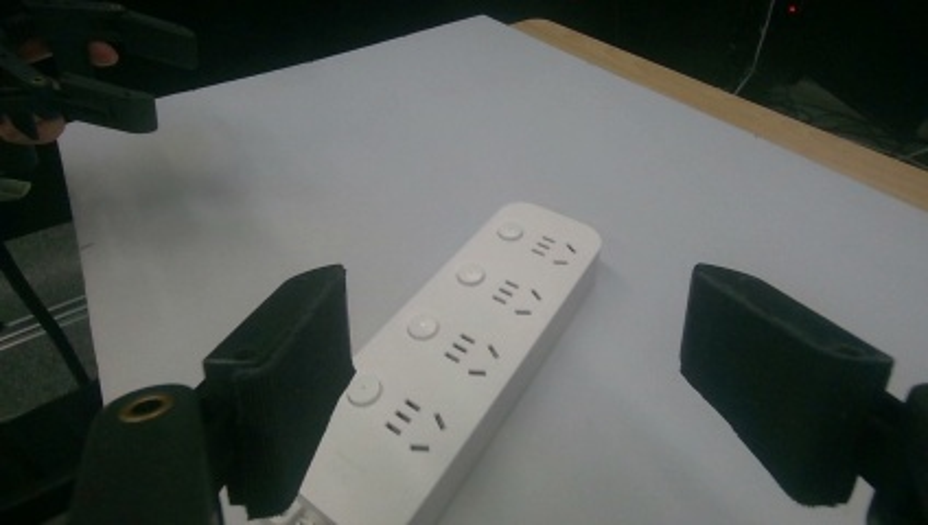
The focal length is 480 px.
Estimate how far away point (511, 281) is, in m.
0.258
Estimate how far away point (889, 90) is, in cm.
154.8
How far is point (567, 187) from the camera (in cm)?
37.4
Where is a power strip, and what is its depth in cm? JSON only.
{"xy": [449, 362], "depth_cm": 22.1}
